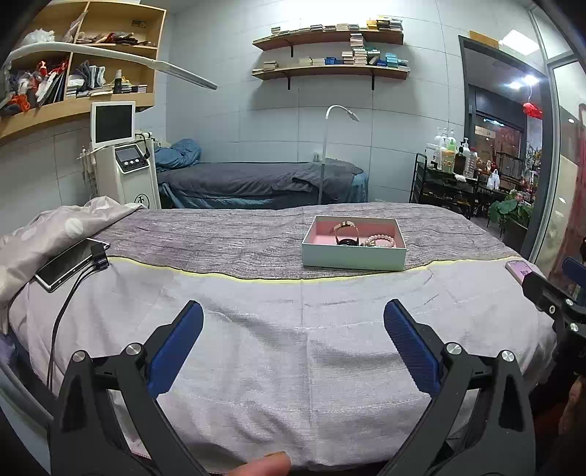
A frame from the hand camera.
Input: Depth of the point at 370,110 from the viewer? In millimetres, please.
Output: 1412
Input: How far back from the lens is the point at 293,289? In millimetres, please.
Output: 371
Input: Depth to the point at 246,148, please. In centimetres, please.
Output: 193.4
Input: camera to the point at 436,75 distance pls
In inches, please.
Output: 42.1
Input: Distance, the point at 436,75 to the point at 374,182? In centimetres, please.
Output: 102.7
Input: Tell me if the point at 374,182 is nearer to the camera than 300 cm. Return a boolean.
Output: True
